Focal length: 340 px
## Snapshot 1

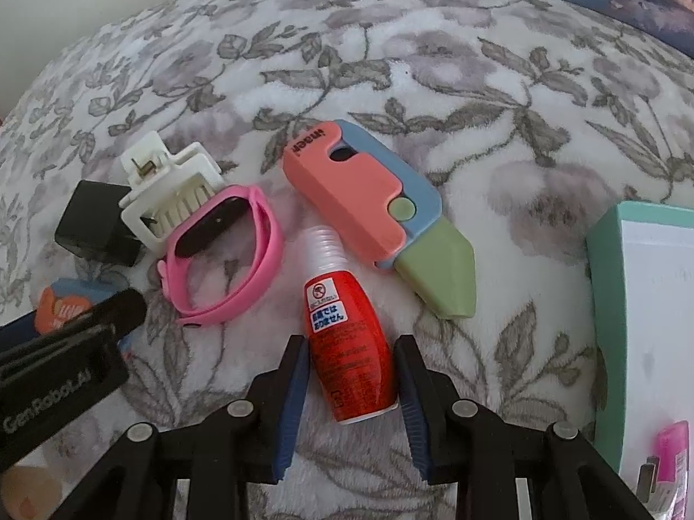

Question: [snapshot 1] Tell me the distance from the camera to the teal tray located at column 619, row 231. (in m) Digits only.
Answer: 0.097

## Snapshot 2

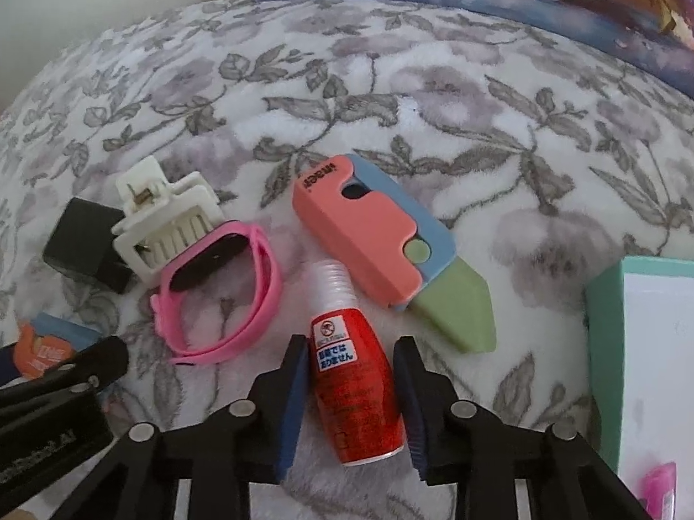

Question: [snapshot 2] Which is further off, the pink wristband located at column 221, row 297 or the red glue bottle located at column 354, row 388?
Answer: pink wristband

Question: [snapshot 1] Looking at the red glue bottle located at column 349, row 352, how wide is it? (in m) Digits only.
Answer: 0.026

